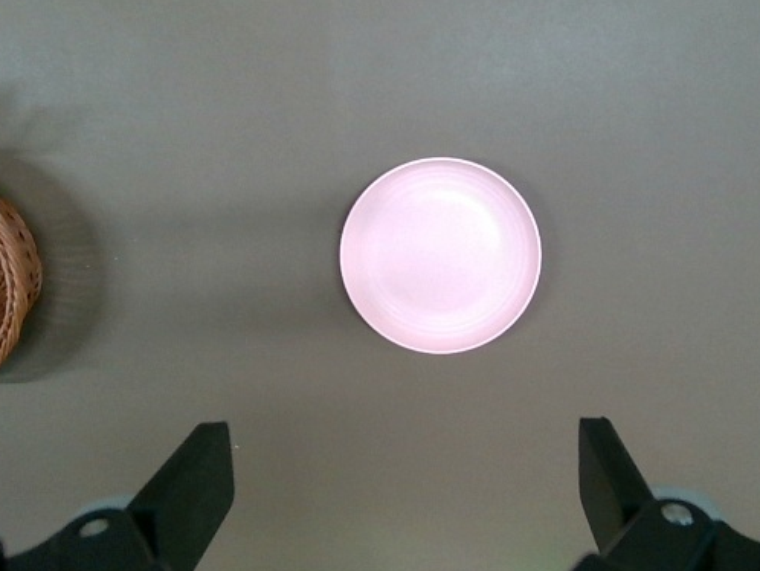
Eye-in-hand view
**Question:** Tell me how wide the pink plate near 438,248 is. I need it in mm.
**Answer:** 197 mm

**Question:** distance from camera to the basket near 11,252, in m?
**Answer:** 0.532 m

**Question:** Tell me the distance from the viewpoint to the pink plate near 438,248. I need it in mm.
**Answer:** 593 mm

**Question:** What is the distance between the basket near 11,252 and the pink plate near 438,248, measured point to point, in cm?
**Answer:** 39.3 cm

